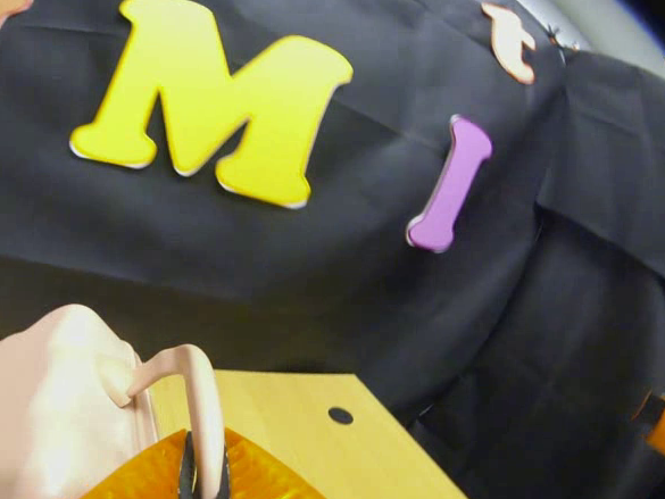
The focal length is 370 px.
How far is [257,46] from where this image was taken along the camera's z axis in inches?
14.50

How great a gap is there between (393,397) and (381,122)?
634mm

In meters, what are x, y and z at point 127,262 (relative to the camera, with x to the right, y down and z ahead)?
(-0.241, 0.014, 0.377)

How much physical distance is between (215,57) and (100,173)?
0.20 metres

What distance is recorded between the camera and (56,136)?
288mm

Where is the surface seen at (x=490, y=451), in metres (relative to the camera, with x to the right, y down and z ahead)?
(0.454, 0.536, 0.718)

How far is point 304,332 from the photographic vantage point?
563mm

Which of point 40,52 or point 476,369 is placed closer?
point 40,52

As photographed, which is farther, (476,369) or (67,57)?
(476,369)

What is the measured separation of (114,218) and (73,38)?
258 millimetres

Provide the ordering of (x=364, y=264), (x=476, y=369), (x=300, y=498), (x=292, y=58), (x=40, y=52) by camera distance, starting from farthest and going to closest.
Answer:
(x=476, y=369)
(x=364, y=264)
(x=292, y=58)
(x=40, y=52)
(x=300, y=498)

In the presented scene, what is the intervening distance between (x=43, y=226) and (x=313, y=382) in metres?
0.56

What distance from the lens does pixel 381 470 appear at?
0.51 m

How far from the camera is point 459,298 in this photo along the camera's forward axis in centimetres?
73.6

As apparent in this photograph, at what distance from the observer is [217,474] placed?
88mm

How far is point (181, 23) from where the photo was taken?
0.31m

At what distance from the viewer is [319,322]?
0.57 metres

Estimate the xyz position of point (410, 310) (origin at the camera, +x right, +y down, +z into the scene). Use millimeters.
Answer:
(152, 124, 660)

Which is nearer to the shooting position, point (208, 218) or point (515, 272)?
point (208, 218)

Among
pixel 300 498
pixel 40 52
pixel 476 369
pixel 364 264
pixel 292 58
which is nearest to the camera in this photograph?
pixel 300 498

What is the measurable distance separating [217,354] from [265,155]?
1.094 ft

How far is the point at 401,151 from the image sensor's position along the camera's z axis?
1.705 feet

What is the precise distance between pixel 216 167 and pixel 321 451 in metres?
0.49
